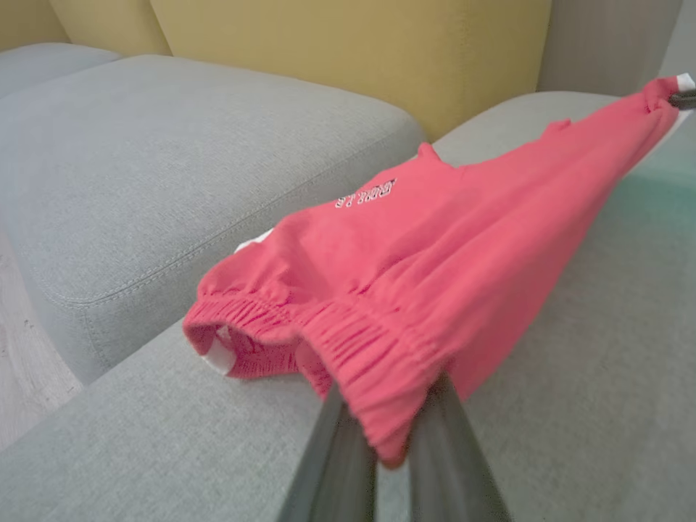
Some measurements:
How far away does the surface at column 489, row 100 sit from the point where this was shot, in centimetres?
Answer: 60.2
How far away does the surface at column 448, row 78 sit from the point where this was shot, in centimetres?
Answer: 56.1
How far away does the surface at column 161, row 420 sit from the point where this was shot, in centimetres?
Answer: 19.5
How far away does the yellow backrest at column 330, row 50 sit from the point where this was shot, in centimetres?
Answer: 69.4
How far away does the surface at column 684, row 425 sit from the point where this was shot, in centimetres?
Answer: 13.4
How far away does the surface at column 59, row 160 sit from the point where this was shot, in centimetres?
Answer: 54.7
